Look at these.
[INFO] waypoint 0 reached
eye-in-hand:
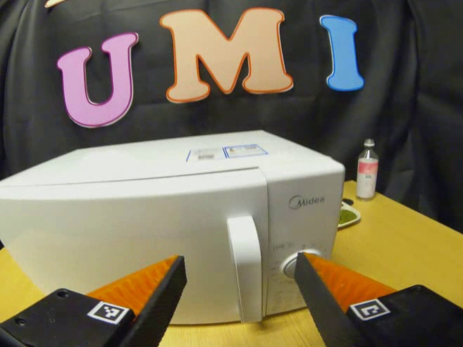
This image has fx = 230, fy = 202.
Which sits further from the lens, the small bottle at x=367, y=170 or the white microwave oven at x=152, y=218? The small bottle
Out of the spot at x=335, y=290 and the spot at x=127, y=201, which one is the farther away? The spot at x=127, y=201
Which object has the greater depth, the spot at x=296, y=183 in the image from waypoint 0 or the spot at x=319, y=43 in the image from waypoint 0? The spot at x=319, y=43 in the image from waypoint 0
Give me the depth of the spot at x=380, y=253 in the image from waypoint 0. 0.339 m
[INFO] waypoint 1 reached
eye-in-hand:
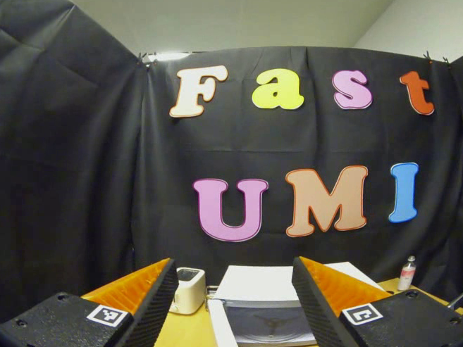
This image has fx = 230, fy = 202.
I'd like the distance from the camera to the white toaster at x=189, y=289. 0.625 m
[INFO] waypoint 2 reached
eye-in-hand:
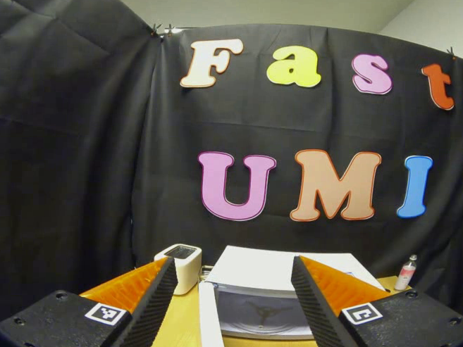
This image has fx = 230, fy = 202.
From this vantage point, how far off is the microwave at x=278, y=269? 0.494 m
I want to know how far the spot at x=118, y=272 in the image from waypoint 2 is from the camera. 0.809 m
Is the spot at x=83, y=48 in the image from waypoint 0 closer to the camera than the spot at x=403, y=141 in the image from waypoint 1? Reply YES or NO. YES
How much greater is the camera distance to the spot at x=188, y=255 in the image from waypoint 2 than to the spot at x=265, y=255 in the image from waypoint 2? 0.119 m
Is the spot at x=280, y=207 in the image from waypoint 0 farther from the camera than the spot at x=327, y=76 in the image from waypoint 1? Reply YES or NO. NO
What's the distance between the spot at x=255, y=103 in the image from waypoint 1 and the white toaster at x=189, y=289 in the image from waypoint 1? 0.873 m
